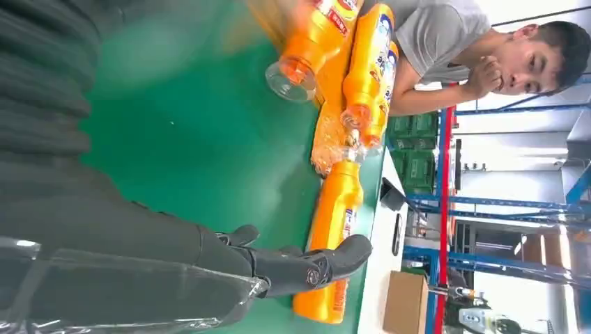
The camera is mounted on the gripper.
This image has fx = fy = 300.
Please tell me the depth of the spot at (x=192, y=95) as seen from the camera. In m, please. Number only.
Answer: 0.294
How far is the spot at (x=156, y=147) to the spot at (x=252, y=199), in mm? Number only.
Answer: 155
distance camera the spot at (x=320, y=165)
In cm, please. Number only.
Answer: 53.2
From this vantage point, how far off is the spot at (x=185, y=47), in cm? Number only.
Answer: 28.2
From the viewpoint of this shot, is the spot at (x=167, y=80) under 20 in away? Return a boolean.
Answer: true
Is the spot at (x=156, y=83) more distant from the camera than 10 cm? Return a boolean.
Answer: true
